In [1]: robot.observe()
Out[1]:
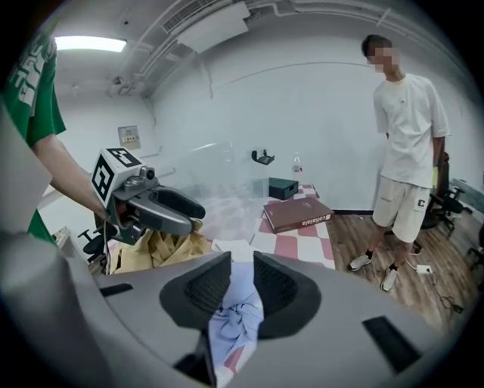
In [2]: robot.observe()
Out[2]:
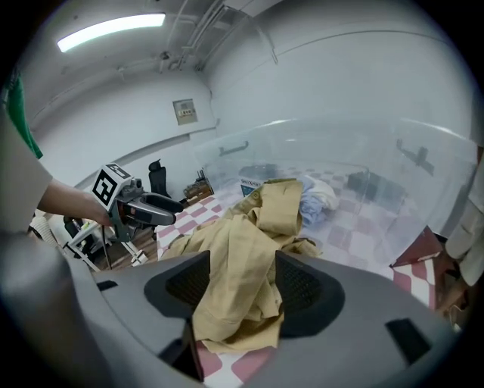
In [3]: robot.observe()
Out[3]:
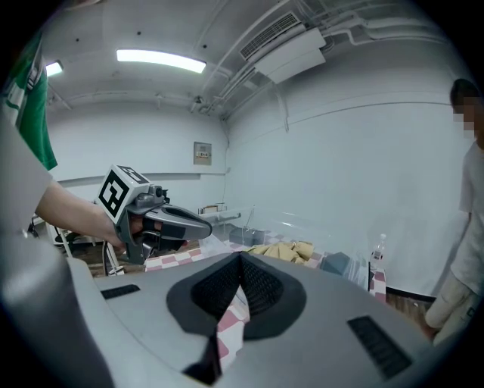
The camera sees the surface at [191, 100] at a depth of 192.2 centimeters.
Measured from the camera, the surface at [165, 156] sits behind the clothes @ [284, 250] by 174.7 centimeters.
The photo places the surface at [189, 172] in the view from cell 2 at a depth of 249.5 centimeters.
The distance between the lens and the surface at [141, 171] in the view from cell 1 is 15.7 centimeters.
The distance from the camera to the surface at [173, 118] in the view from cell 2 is 188.6 centimeters.
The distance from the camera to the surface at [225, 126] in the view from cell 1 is 159.9 centimeters.
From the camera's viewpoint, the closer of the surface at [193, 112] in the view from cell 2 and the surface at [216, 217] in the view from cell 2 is the surface at [216, 217] in the view from cell 2.
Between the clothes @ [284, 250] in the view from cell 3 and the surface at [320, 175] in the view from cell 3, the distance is 132.5 centimeters.
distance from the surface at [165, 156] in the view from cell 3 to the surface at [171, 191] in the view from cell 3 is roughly 79.0 centimeters
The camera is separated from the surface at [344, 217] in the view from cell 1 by 134.9 centimeters.
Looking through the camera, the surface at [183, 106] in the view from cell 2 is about 190.8 centimeters away.
